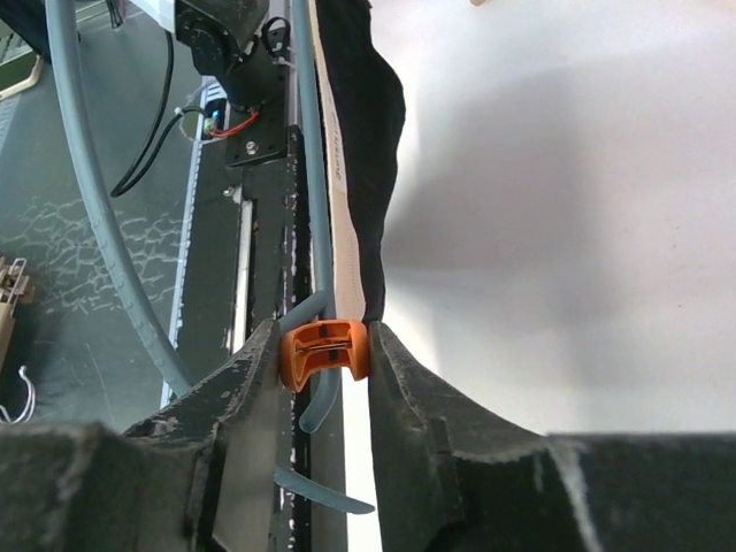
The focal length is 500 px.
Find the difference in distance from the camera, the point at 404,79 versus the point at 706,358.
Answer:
The point at 404,79 sits 7.1 inches further back.
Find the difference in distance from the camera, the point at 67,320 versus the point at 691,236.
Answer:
The point at 67,320 sits 4.9 inches further back.
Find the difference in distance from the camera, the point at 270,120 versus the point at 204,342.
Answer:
The point at 270,120 sits 3.6 inches further back.
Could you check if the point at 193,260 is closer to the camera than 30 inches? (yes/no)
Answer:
yes
